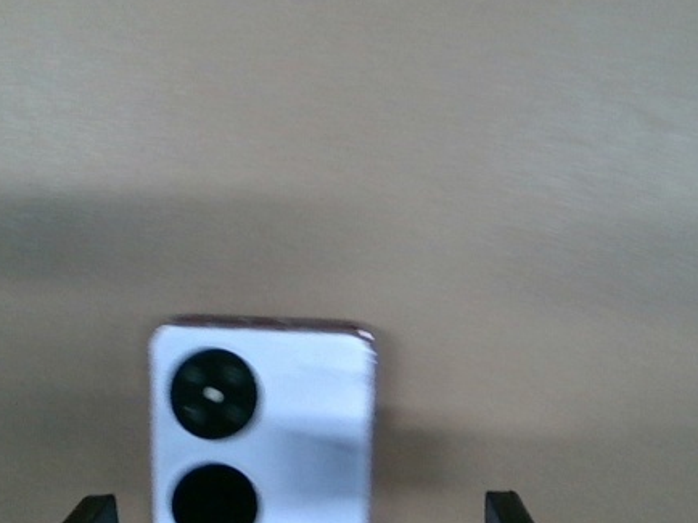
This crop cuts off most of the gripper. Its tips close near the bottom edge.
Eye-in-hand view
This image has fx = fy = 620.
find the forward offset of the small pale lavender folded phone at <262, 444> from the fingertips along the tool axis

That'd be 1.8 inches.

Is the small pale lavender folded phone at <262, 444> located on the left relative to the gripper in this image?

Yep.

